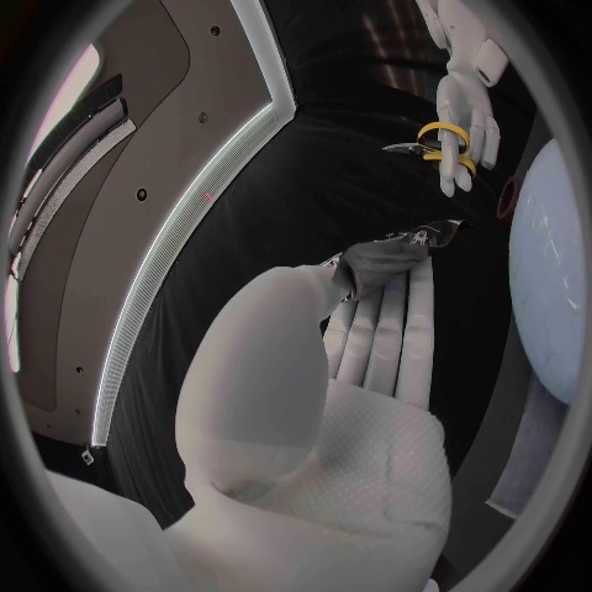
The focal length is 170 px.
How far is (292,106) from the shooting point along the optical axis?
1.09 meters

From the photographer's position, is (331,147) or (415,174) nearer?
(415,174)

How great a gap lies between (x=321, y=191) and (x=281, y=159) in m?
0.45

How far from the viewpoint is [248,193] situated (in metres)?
1.03

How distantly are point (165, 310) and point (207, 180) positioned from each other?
80.8 centimetres

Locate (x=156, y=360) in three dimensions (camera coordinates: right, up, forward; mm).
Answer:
(-973, -356, 880)

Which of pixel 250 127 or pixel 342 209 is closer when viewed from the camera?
pixel 342 209

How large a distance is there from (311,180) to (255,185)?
0.40 m

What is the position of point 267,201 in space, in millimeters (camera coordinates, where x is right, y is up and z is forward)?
(-186, 459, 949)

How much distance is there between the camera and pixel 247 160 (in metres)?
1.15

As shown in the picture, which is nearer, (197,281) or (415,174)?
(415,174)

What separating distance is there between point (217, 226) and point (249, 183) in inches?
13.17

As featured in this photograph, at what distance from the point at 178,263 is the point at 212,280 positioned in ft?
1.55

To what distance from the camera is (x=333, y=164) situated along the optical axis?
0.87m

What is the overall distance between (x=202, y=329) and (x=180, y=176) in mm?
847

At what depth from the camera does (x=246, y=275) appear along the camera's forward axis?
0.83 meters

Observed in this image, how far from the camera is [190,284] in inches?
37.67

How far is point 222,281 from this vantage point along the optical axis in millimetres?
870

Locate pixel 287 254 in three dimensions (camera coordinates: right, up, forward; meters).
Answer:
(-0.046, 0.158, 0.785)

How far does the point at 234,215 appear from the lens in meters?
1.01

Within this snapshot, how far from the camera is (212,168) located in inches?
39.45
